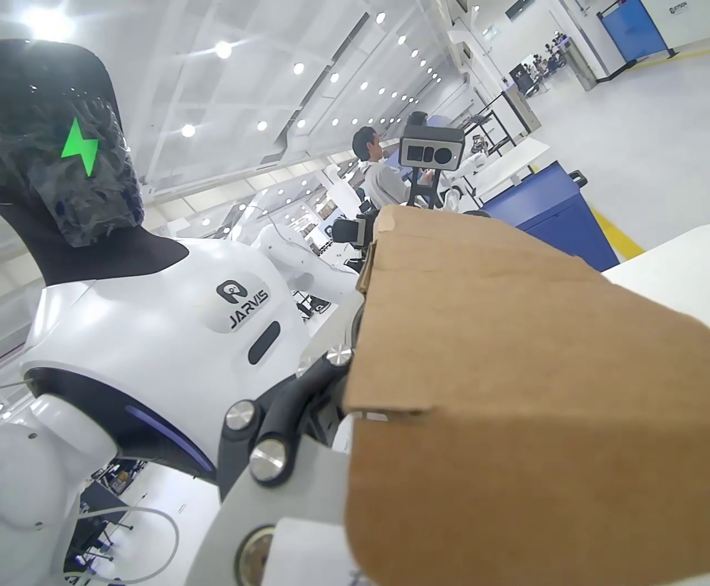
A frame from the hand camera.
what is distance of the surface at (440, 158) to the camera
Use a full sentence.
Seen from the camera, the surface at (440, 158) lies at a depth of 10.3 inches.
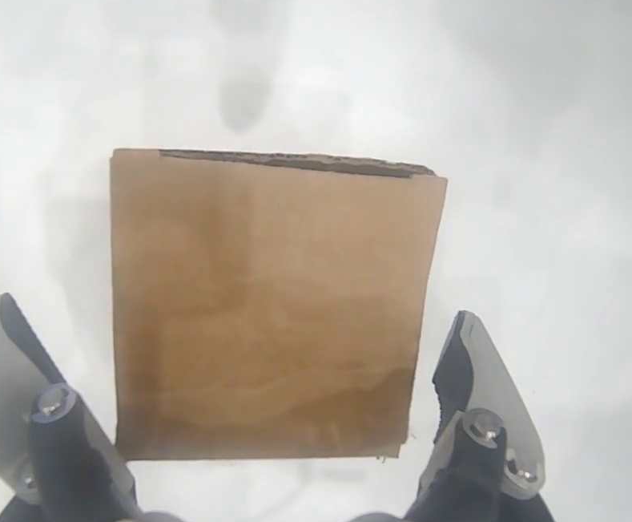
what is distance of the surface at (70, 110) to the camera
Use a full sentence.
Seen from the camera, the surface at (70, 110) lies at a depth of 5.9 inches.
